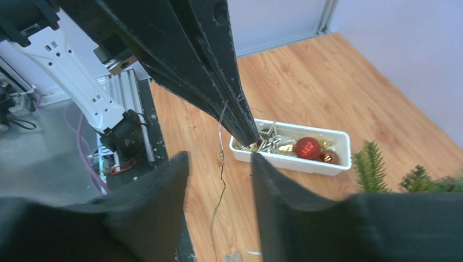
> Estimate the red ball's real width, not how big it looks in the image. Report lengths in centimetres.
6
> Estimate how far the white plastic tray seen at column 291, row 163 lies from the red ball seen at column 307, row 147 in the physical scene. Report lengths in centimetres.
5
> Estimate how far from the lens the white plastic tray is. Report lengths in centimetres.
54
